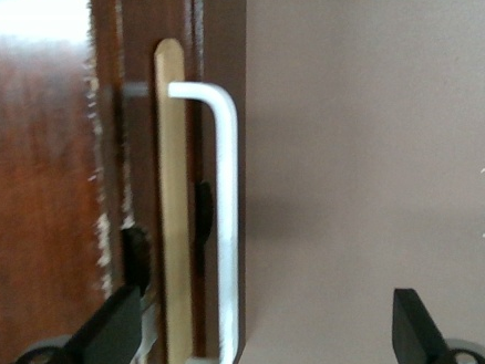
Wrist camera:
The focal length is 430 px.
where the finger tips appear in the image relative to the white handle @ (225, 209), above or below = Below
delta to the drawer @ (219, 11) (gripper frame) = Left by 0.037 meters, then up by 0.140 meters, then forward by 0.124 meters
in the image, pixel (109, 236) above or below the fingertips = Above
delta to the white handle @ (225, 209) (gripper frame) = Left by 0.024 meters, then up by 0.027 meters, then forward by 0.054 meters
